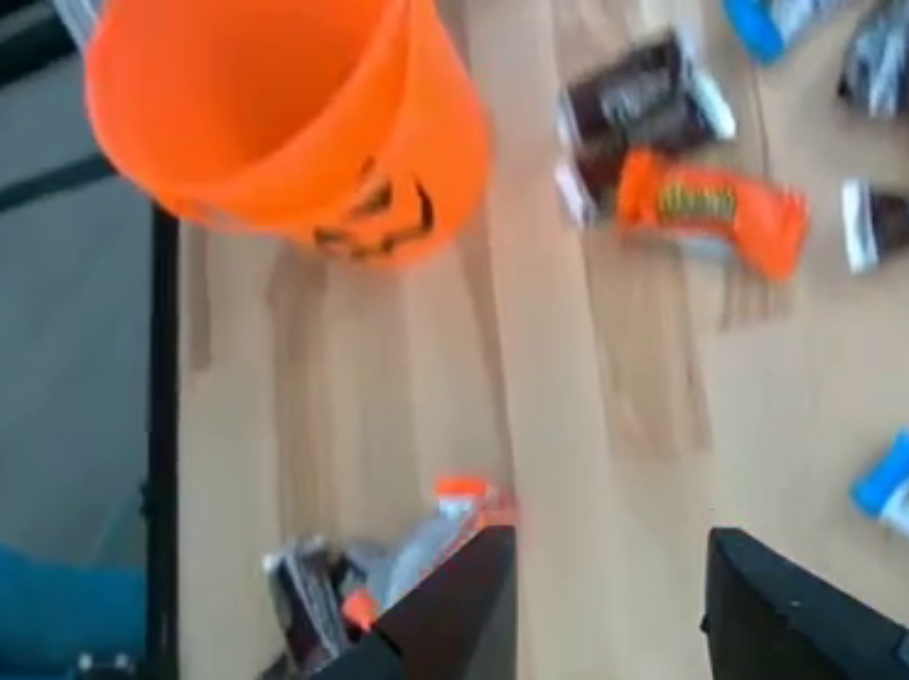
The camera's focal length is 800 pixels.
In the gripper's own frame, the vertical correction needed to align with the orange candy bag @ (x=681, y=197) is 33 mm up.
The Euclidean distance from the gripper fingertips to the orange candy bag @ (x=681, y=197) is 250 mm.
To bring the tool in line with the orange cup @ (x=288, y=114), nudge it left.
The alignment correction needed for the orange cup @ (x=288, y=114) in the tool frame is 148 mm left and 68 mm up.
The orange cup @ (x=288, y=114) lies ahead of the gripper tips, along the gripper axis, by 344 mm.
